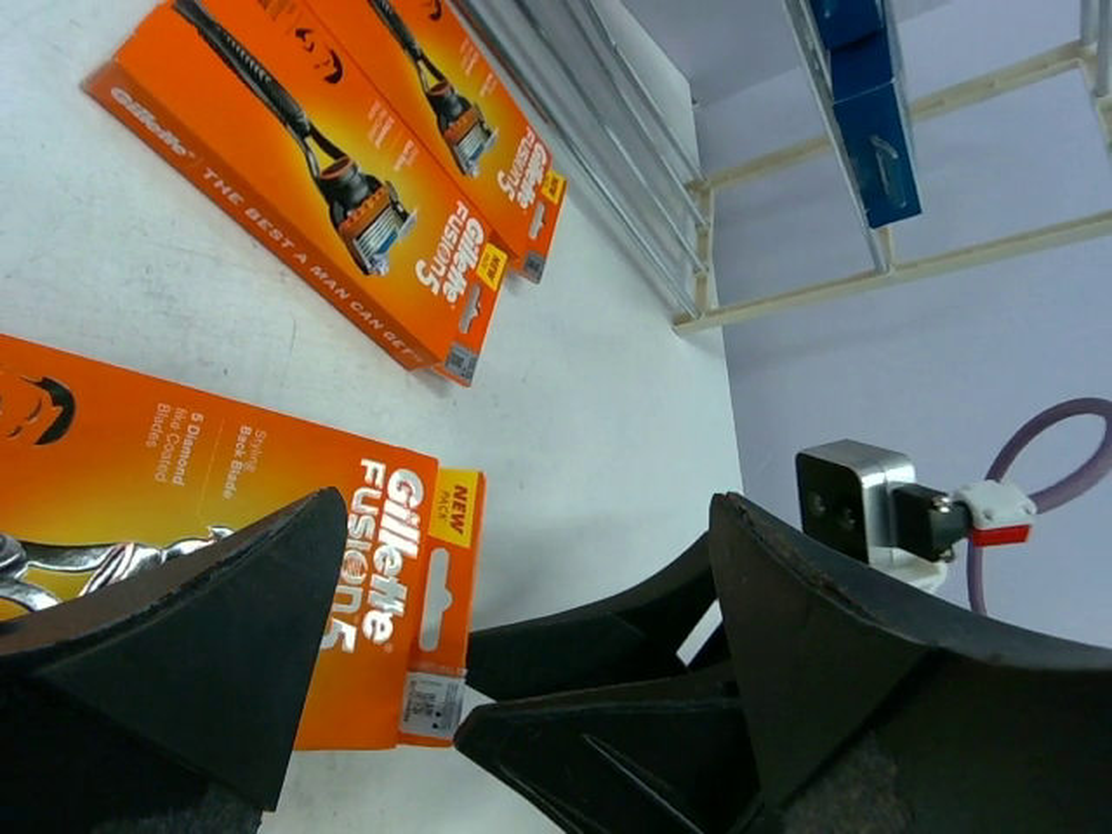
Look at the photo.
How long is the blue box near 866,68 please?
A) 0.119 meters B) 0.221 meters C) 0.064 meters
A)
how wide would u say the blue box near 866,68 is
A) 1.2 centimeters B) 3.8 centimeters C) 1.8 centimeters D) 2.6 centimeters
B)
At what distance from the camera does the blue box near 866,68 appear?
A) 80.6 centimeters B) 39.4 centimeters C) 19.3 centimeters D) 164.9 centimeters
B)
